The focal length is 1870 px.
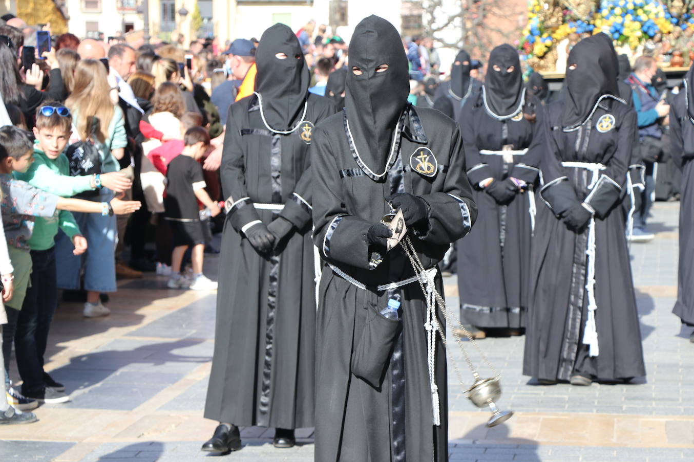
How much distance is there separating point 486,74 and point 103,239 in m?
3.82

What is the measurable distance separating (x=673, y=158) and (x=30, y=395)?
6314mm

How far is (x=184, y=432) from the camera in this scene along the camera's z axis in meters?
11.2

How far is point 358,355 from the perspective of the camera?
24.2ft

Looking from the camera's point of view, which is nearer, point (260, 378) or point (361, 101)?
point (361, 101)

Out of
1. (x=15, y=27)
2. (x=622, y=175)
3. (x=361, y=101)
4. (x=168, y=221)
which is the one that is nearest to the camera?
(x=361, y=101)

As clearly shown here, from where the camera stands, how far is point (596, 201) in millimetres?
12763

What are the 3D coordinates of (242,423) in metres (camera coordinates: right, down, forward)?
(-0.58, 1.07, 10.36)

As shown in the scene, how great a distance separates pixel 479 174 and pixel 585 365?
3096 millimetres

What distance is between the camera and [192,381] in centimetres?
1335

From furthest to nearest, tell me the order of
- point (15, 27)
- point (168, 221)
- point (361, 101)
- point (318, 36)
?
point (318, 36) → point (168, 221) → point (15, 27) → point (361, 101)

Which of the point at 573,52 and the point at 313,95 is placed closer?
the point at 313,95

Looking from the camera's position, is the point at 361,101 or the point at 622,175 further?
the point at 622,175

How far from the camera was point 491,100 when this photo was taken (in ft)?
51.8

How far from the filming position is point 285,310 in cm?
1052

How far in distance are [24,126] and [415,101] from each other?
11067mm

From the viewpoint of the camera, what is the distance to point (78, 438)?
1101cm

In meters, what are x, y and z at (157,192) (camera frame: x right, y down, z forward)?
(-1.99, -0.40, 19.59)

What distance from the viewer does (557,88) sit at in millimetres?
27686

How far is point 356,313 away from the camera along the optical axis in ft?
24.6

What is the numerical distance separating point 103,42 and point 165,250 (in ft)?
14.9

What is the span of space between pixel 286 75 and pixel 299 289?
48.0 inches

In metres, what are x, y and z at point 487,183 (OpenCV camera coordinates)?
(1.18, -0.40, 15.71)
